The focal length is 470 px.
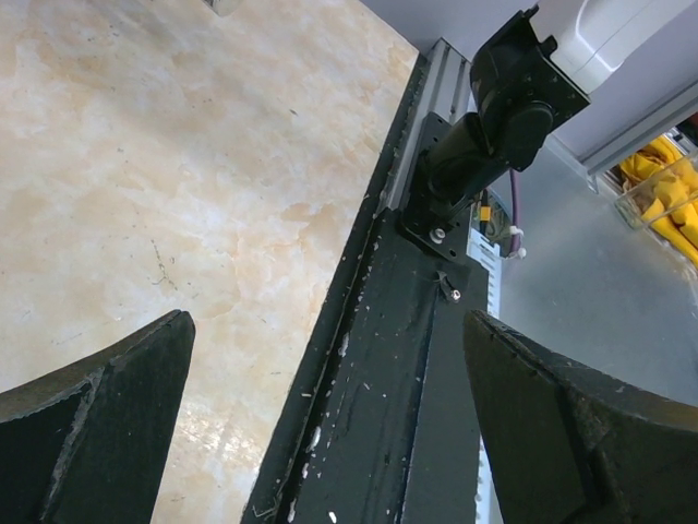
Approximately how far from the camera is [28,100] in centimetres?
25.6

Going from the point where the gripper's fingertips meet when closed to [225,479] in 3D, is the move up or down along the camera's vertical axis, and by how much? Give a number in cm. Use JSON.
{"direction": "down", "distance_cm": 8.4}

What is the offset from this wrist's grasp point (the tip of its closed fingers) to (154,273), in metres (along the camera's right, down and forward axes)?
(-0.098, -0.013, 0.101)

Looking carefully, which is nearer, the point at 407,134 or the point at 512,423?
the point at 512,423

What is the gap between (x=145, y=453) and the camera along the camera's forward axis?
0.109 metres

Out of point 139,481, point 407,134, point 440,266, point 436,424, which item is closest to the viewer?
point 139,481

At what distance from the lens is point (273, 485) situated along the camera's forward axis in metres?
0.234

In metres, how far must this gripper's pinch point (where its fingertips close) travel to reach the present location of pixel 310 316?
0.150

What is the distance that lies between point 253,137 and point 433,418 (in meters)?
0.236

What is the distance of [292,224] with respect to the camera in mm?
329

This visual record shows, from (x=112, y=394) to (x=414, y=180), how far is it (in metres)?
0.362

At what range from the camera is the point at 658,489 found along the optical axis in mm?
63

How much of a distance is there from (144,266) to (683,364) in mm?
614

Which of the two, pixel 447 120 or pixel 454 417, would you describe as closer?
pixel 454 417

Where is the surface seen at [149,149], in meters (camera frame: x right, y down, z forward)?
(-0.125, -0.071, 0.288)

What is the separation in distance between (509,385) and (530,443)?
0.015 meters

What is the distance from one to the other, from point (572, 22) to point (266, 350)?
287 mm

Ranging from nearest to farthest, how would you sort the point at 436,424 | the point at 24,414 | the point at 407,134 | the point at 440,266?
the point at 24,414 < the point at 436,424 < the point at 440,266 < the point at 407,134

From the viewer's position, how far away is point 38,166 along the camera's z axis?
24.1cm

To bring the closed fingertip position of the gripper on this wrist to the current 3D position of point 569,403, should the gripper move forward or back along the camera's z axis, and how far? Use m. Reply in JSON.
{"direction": "back", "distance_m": 0.063}

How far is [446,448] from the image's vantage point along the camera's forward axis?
0.300 m

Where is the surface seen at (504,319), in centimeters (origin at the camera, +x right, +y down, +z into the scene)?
(13.3, 4.9, 41.1)

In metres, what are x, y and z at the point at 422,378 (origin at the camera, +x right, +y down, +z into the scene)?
(0.049, 0.078, 0.320)

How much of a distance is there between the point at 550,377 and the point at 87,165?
0.856ft

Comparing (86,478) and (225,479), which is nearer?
(86,478)

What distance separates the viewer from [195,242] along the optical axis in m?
0.275

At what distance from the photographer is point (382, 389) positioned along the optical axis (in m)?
0.298
